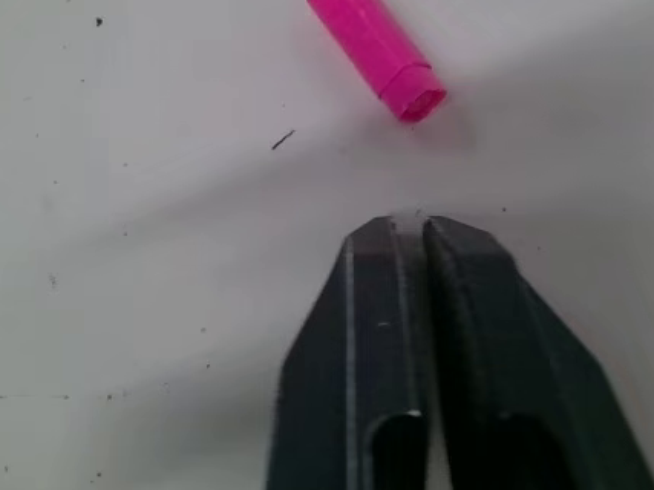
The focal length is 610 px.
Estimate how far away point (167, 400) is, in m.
0.100
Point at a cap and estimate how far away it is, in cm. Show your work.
Pixel: (376, 45)
Edge pixels: (351, 61), (400, 24)
Size in pixels = sqrt((400 - 351)^2 + (61 - 24)^2) = 61 px
True size ≈ 1.1 cm
Distance from the camera = focal length * true size / size in pixels = 610 * 1.1 / 61 = 11.0 cm
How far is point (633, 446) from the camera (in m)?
0.061
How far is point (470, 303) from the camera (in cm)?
6.9
